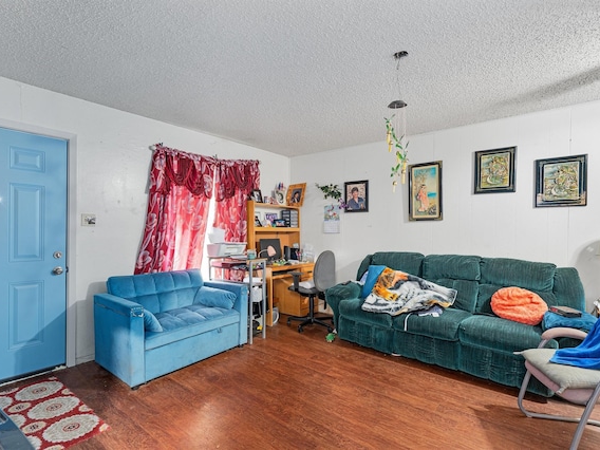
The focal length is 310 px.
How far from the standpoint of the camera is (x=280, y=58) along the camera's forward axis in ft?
7.47

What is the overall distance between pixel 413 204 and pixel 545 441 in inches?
107

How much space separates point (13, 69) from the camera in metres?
2.38

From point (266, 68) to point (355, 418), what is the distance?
2.67m

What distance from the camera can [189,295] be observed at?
350 centimetres

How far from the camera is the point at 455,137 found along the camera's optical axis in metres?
3.88

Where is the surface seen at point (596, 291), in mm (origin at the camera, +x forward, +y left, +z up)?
(3103, -2863, -640)

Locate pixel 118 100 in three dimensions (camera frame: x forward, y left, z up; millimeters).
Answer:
(2989, 1795, 1226)

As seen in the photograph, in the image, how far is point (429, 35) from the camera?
2.04 meters

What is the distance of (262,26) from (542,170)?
321cm

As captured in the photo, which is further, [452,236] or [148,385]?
[452,236]

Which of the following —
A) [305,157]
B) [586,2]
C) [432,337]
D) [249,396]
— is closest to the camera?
[586,2]

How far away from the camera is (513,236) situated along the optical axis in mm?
3524

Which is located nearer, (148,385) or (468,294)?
(148,385)

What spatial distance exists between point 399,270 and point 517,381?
1.54 meters

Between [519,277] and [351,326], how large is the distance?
1784mm

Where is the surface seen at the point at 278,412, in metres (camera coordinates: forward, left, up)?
(2.22, 0.16, -1.35)

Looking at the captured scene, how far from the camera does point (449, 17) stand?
6.14 feet

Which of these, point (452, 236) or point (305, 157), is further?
point (305, 157)

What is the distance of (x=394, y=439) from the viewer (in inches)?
77.3

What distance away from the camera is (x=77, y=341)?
2.92 metres

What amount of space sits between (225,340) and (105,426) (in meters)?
1.33

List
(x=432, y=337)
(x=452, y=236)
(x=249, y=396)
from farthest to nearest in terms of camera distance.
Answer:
(x=452, y=236) → (x=432, y=337) → (x=249, y=396)
